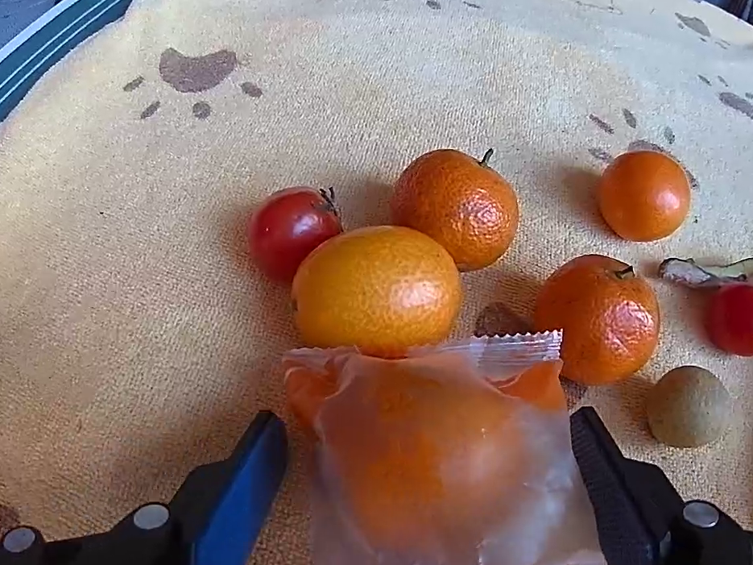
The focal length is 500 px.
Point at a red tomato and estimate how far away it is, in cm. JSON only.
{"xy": [293, 222], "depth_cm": 13.7}
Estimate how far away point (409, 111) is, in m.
0.210
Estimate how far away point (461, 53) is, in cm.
24.1
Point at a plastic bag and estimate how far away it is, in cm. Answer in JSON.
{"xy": [459, 557], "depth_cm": 7.4}
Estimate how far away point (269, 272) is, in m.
0.143
